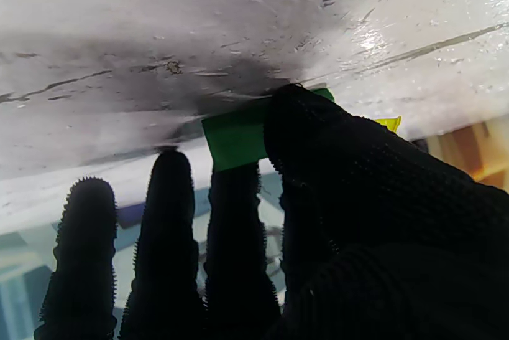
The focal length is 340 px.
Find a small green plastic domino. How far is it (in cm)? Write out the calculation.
Location: (233, 140)
Edges: (235, 110), (250, 162)
Apparent span = sqrt((250 - 235)**2 + (162 - 110)**2) = 54 px
Actual span ~ 1.6 cm
Distance = focal length * actual span / apparent span = 340 * 1.6 / 54 = 10.1 cm
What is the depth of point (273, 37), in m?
0.07
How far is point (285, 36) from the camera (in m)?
0.07
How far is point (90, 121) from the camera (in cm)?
9.0
